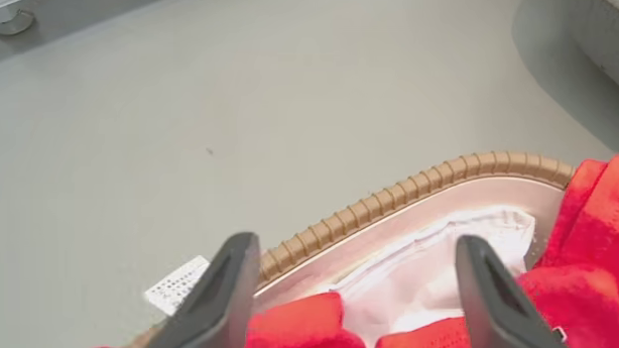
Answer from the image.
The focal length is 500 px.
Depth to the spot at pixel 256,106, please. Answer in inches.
16.7 in
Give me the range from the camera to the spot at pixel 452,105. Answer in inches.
16.9 in
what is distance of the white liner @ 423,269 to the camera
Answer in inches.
10.0 in
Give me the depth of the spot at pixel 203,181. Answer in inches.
15.1 in
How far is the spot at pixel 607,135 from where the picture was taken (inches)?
16.3 in
